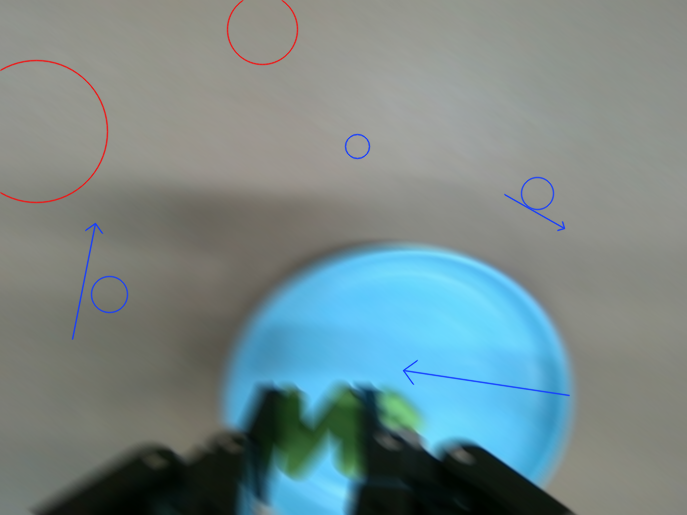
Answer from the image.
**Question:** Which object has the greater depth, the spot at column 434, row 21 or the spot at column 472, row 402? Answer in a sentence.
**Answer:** That would be the spot at column 472, row 402.

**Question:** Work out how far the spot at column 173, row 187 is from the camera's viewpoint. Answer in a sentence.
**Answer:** It's roughly 23.2 centimetres from the lens.

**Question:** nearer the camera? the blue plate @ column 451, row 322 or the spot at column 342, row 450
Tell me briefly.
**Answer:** Going with the spot at column 342, row 450.

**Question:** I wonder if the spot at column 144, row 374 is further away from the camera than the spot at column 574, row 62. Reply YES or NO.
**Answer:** YES

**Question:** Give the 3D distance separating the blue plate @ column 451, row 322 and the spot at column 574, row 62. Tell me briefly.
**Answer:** Roughly 15.8 centimetres in a straight line.

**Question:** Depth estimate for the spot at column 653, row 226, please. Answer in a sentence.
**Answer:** The spot at column 653, row 226 sits about 24.2 centimetres away.

